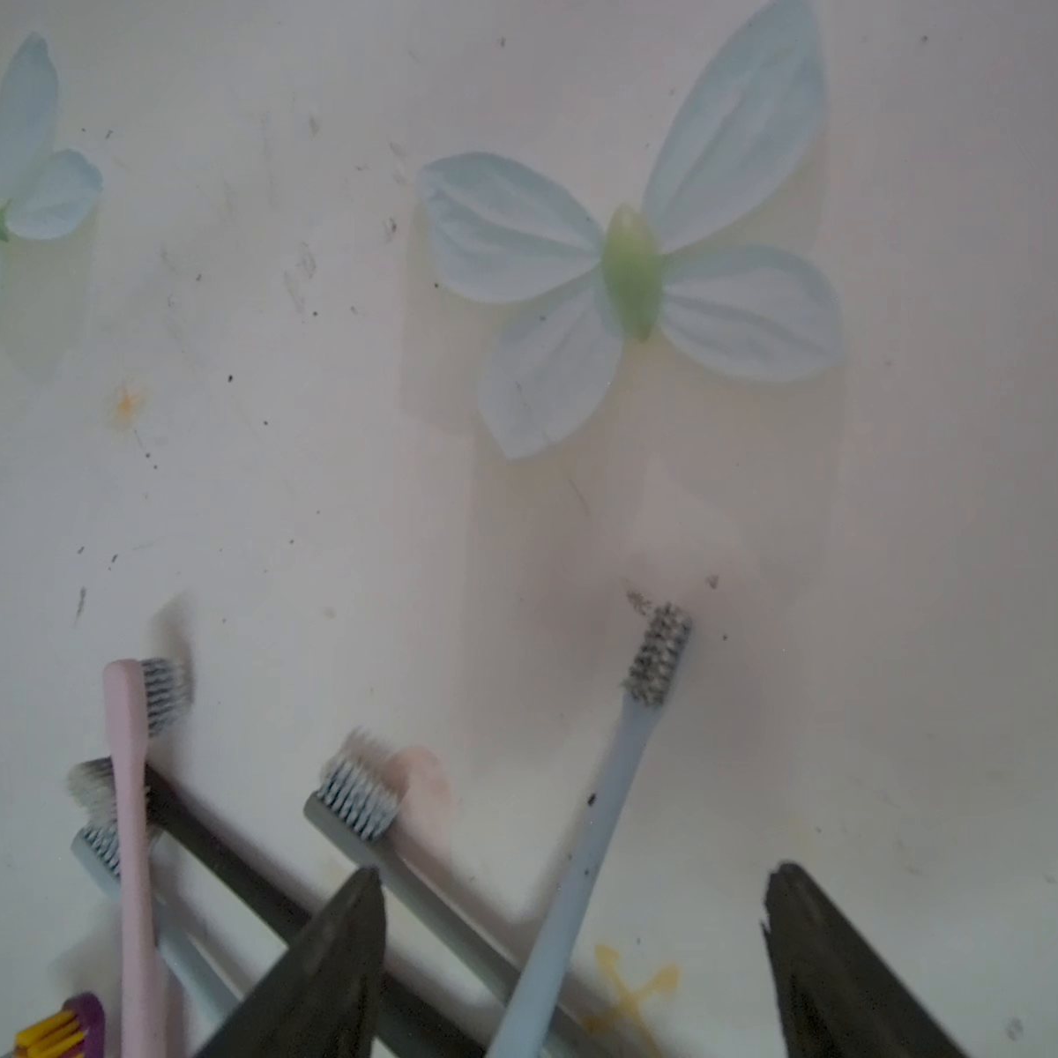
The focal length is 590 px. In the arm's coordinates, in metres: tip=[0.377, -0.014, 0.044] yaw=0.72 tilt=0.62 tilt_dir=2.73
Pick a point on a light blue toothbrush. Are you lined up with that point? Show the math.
Light blue toothbrush: at (605, 823)
Going straight down, the gripper lands at: (631, 810)
Offset right in the picture ≈ -0.006 m
Offset up in the picture ≈ -0.003 m
Picture right, in the arm's axes = (cos(yaw), sin(yaw)) = (cos(0.72), sin(0.72)) = (0.752, 0.659)
Picture up, in the arm's axes = (-sin(yaw), cos(yaw)) = (-0.659, 0.752)
Move = offset right × picture right + offset up × picture up = -0.006 × (0.752, 0.659) + (-0.003) × (-0.659, 0.752) = (-0.003, -0.006) m
Goal = tip + move = (0.377, -0.014) + (-0.003, -0.006) = (0.374, -0.020) m
Distance to move = √((-0.003)² + (-0.006)²) = 0.007 m
Lined up (within 0.02 m)? 0.007 < 0.02, so yes
